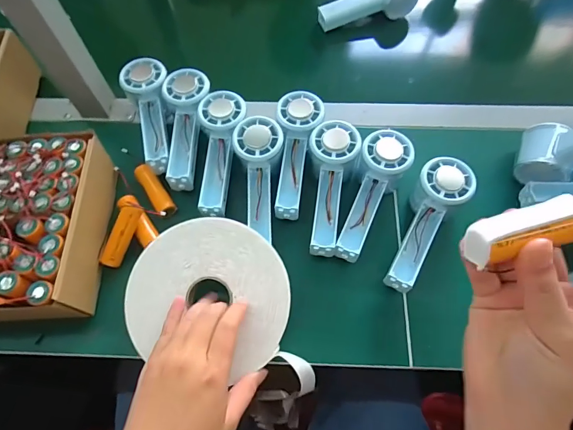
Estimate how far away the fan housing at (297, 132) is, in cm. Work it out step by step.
Opposite edges: (300, 91), (296, 219)
Actual span ≈ 15.5 cm
Span in pixels = √((300 − 296)² + (219 − 91)²) = 128 px
Focal length ≈ 370 px
Distance from the camera = focal length × actual span / span in pixels = 370 × 15.5 / 128 = 44.8 cm
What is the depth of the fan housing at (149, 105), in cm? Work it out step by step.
Opposite edges: (154, 58), (156, 173)
Actual span ≈ 14.5 cm
Span in pixels = √((156 − 154)² + (173 − 58)²) = 115 px
Distance from the camera = focal length × actual span / span in pixels = 370 × 14.5 / 115 = 46.7 cm
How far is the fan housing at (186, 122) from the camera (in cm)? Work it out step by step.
Opposite edges: (190, 68), (170, 188)
Actual span ≈ 14.9 cm
Span in pixels = √((190 − 170)² + (188 − 68)²) = 122 px
Distance from the camera = focal length × actual span / span in pixels = 370 × 14.9 / 122 = 45.2 cm
